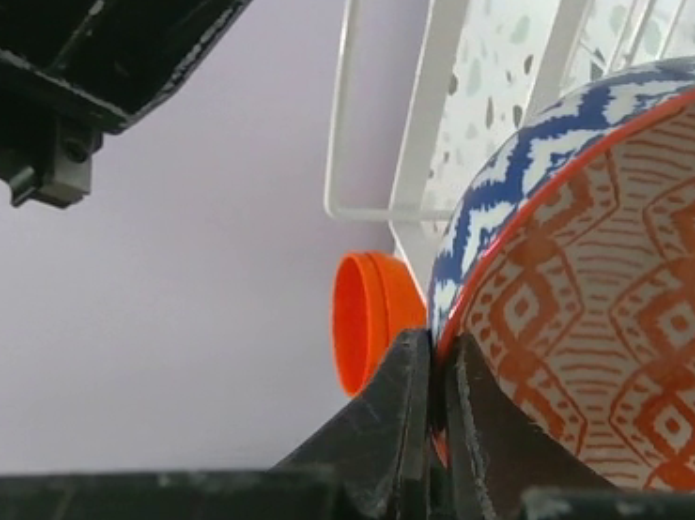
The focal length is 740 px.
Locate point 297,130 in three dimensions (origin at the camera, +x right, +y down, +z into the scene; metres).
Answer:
(-0.041, -0.111, 0.647)

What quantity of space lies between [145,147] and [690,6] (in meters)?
0.455

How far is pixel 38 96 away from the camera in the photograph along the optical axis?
171 mm

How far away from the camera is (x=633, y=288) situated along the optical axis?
176 millimetres

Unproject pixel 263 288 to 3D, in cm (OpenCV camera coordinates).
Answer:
(-7.7, 2.7, 71.9)

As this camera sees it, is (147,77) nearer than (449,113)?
Yes

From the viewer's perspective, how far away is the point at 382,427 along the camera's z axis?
0.310 feet

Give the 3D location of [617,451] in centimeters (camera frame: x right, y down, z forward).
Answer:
(6.7, 4.8, 17.6)

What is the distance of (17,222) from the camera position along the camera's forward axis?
0.638 metres

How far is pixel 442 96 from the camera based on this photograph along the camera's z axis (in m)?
0.292

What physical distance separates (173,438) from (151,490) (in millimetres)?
786

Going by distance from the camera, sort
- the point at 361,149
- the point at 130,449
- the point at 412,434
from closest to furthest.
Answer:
the point at 412,434, the point at 361,149, the point at 130,449

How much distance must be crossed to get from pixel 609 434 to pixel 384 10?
0.497 m

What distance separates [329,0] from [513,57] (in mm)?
208

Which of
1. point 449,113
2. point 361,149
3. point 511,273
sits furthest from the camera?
point 361,149

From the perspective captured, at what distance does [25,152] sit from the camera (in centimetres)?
17.6

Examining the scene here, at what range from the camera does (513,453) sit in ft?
0.274

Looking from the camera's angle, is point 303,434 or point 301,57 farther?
point 303,434

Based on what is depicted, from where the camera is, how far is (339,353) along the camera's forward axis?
60.6cm

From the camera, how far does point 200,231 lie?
0.676 metres

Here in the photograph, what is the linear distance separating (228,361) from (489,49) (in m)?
0.419

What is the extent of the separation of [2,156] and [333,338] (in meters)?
0.454

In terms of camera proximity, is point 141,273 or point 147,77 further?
point 141,273
